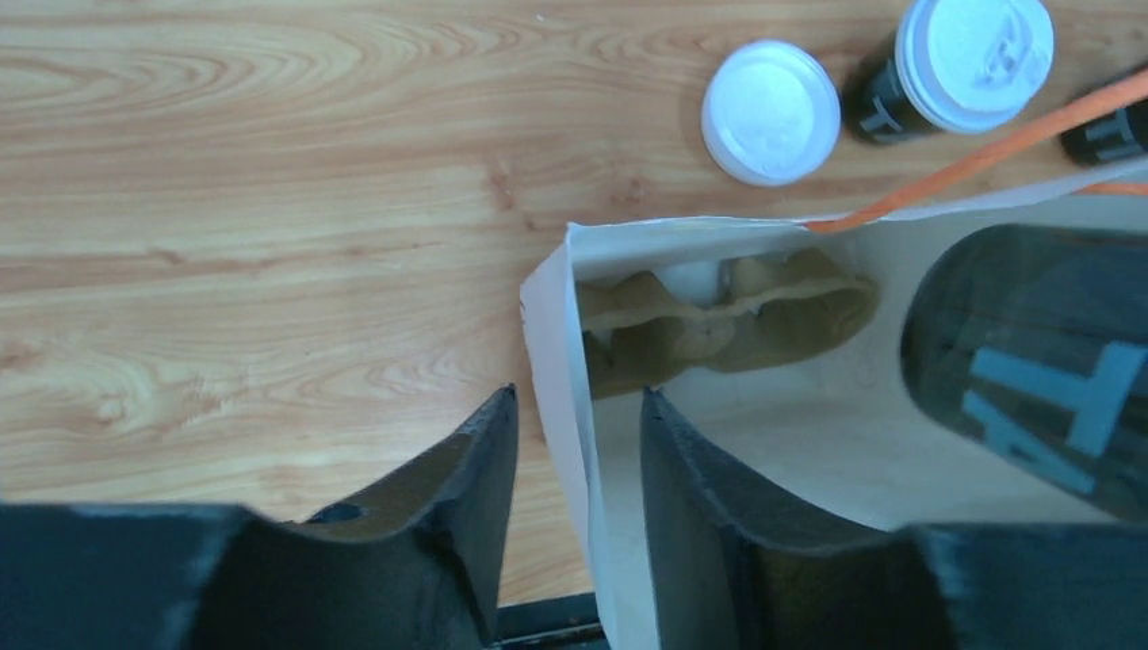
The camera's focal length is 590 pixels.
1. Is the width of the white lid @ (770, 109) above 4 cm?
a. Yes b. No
a
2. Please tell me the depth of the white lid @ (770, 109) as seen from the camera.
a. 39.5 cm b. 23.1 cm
a
